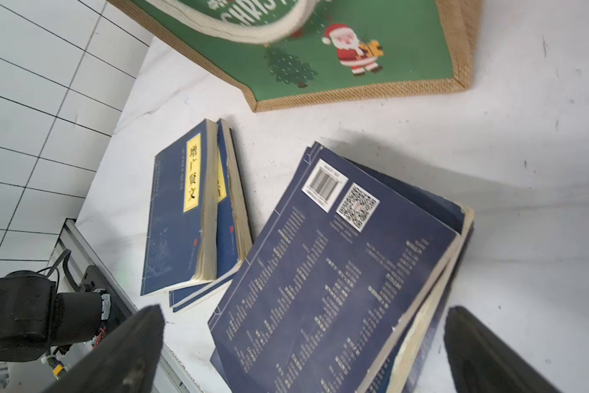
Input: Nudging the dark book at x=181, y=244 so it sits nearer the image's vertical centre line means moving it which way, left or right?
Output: Right
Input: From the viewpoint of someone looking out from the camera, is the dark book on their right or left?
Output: Left
